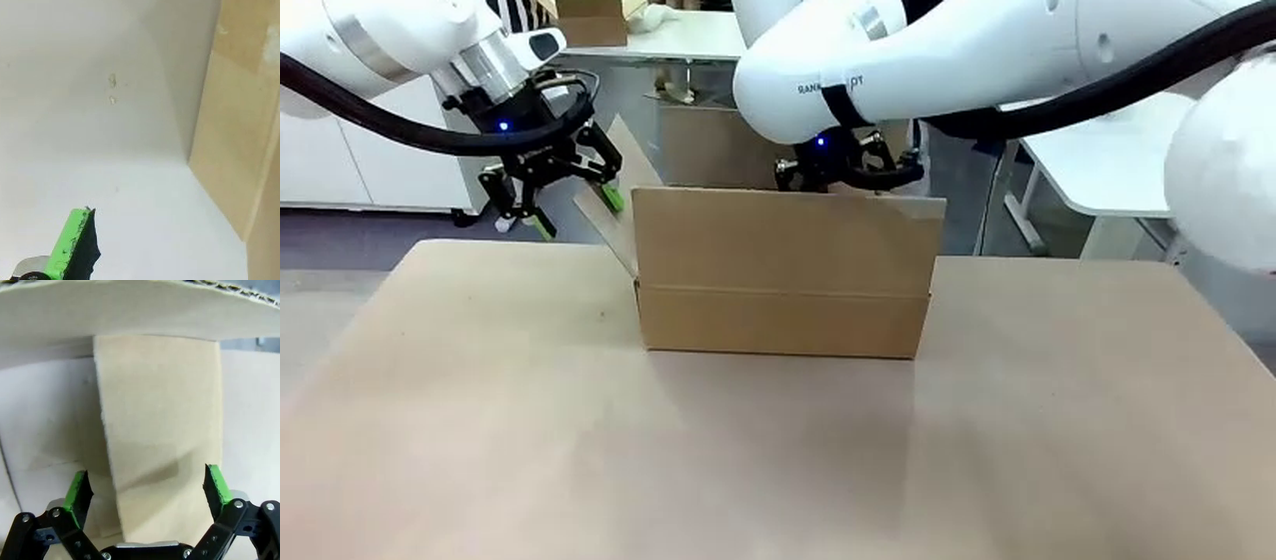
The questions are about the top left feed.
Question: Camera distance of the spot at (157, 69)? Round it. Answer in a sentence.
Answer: The spot at (157, 69) appears at a camera distance of 28 cm.

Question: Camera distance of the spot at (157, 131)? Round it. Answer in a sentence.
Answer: The spot at (157, 131) appears at a camera distance of 30 cm.

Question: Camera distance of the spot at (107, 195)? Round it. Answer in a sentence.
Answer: The spot at (107, 195) appears at a camera distance of 32 cm.

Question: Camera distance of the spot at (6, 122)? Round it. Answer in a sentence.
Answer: The spot at (6, 122) appears at a camera distance of 27 cm.

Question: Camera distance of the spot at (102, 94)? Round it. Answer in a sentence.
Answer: The spot at (102, 94) appears at a camera distance of 28 cm.

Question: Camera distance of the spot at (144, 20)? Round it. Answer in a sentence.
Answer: The spot at (144, 20) appears at a camera distance of 26 cm.

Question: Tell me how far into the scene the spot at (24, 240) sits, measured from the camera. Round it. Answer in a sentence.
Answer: By my estimate, the spot at (24, 240) is 31 cm from the camera.

